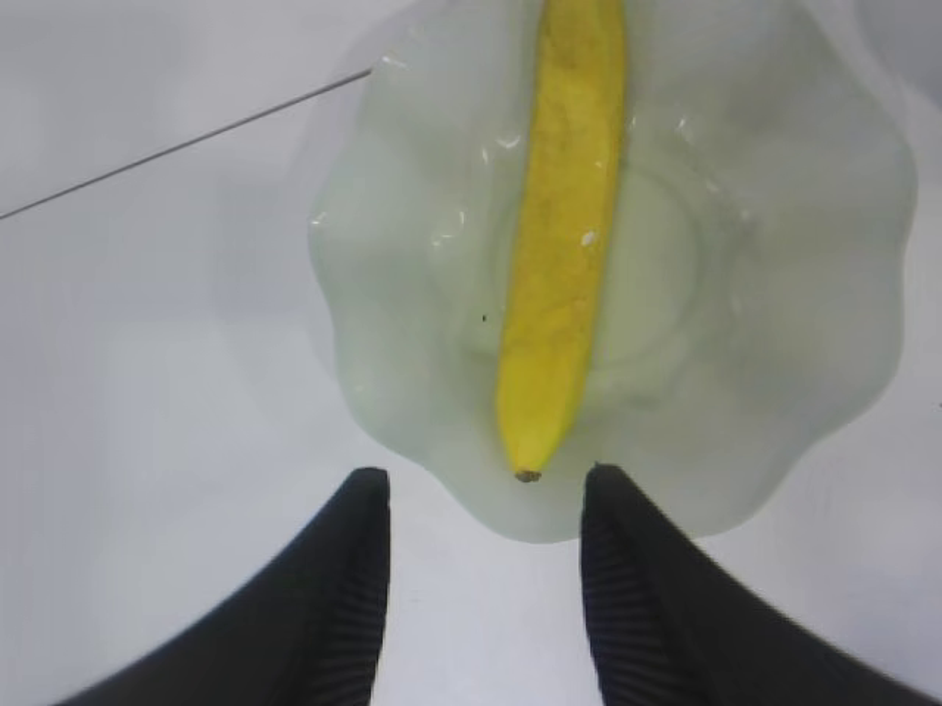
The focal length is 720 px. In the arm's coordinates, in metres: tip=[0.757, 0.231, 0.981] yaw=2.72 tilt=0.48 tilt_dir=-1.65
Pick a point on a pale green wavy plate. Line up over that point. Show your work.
Pale green wavy plate: at (766, 293)
Going straight down, the gripper lands at: (551, 444)
Error right in the image ≈ 0.084 m
Error up in the image ≈ 0.060 m
Image right, in the arm's axes = (cos(yaw), sin(yaw)) = (cos(2.72), sin(2.72)) = (-0.912, 0.409)
Image up, in the arm's axes = (-sin(yaw), cos(yaw)) = (-0.409, -0.912)
Move = error right × image right + error up × image up = 0.084 × (-0.912, 0.409) + 0.060 × (-0.409, -0.912) = (-0.101, -0.020) m
Goal = tip + move = (0.757, 0.231) + (-0.101, -0.020) = (0.656, 0.211) m
Distance to move = √((-0.101)² + (-0.020)²) = 0.103 m
Lined up to begin with (within 0.02 m)? 0.103 ≥ 0.02, so no
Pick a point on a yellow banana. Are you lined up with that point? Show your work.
Yellow banana: at (561, 252)
Going straight down, the gripper lands at: (551, 444)
Error right in the image ≈ 0.004 m
Error up in the image ≈ 0.074 m
Image right, in the arm's axes = (cos(yaw), sin(yaw)) = (cos(2.72), sin(2.72)) = (-0.912, 0.409)
Image up, in the arm's axes = (-sin(yaw), cos(yaw)) = (-0.409, -0.912)
Move = error right × image right + error up × image up = 0.004 × (-0.912, 0.409) + 0.074 × (-0.409, -0.912) = (-0.034, -0.066) m
Goal = tip + move = (0.757, 0.231) + (-0.034, -0.066) = (0.723, 0.165) m
Distance to move = √((-0.034)² + (-0.066)²) = 0.074 m
Lined up (within 0.02 m)? 0.074 ≥ 0.02, so no
